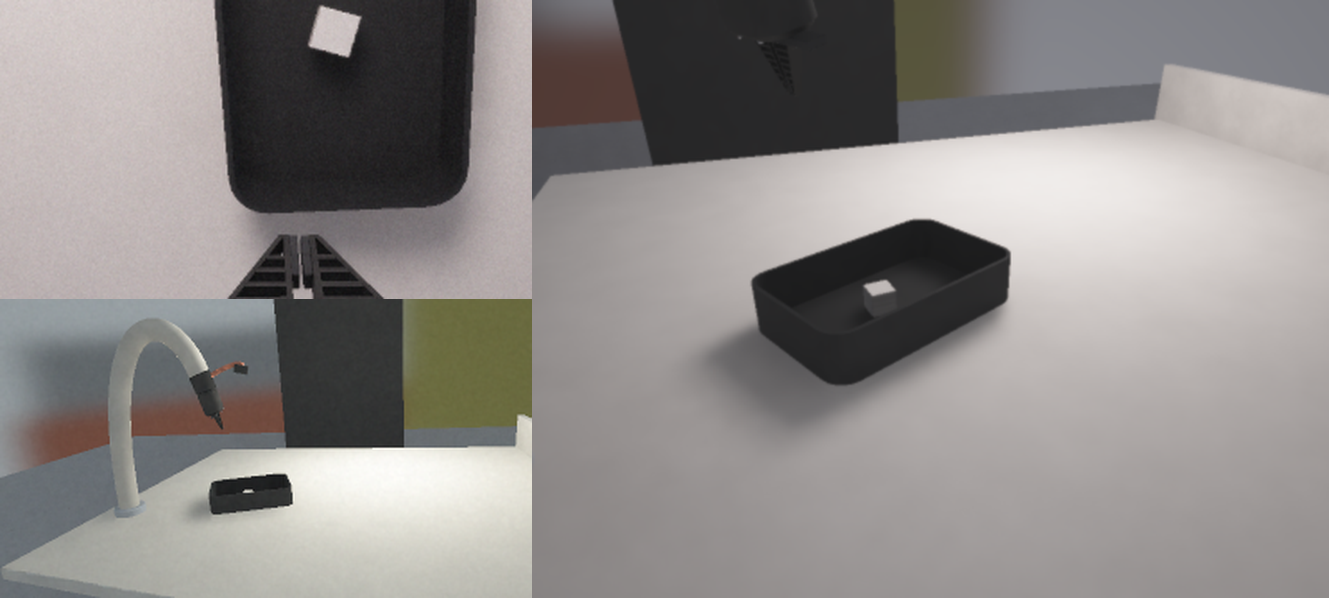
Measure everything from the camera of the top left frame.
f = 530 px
| fingers to the cube forward along the tool axis (meters) | 0.194 |
| the cube left-right relation to gripper | right |
